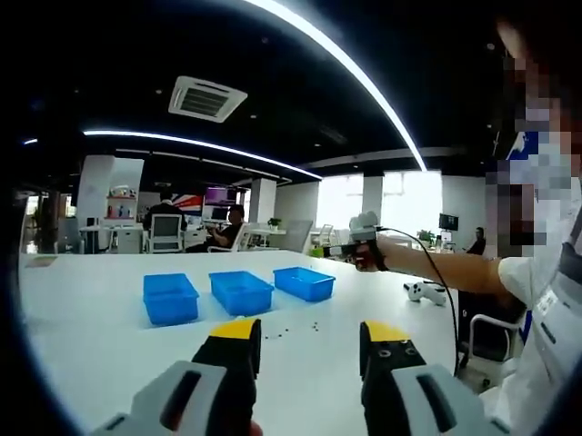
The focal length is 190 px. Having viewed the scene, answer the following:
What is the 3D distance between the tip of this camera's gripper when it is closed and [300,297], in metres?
0.42

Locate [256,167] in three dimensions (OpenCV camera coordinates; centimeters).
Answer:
(-138.4, -189.5, 504.7)

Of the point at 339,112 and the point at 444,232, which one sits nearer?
the point at 339,112

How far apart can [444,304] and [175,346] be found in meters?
0.69

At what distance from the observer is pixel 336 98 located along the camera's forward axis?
2148 millimetres

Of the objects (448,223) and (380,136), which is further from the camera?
(448,223)

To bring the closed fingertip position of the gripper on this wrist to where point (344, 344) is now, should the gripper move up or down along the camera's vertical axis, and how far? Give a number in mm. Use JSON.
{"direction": "down", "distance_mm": 147}

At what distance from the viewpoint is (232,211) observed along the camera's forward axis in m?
2.32

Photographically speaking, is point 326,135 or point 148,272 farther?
point 326,135

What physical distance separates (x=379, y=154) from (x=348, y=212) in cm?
175.0

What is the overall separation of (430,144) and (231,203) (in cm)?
398.6

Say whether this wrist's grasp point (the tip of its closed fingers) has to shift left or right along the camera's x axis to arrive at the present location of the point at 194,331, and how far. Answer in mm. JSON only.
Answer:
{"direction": "left", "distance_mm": 204}

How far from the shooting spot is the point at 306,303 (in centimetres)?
48.9

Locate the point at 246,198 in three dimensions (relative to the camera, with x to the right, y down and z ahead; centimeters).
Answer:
(-185.2, -114.5, 574.3)

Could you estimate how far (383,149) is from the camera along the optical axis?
365.0cm

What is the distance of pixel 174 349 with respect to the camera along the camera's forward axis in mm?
212

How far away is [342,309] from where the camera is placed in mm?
465

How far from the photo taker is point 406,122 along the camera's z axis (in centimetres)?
242.6

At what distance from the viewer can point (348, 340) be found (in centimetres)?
31.9

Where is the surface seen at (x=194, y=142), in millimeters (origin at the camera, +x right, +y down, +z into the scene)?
(-2201, -1828, 2988)

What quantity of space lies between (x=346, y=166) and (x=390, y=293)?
460.0 centimetres

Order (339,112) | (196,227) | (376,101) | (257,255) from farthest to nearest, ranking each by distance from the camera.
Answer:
(196,227)
(339,112)
(376,101)
(257,255)

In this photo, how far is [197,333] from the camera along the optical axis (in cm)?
27.6

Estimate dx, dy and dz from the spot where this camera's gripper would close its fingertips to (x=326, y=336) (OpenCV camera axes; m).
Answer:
(0.042, 0.144, 0.207)

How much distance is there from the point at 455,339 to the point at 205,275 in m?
0.78

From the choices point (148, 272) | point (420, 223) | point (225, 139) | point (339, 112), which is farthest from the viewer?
point (420, 223)

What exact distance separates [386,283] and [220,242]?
200.1 cm
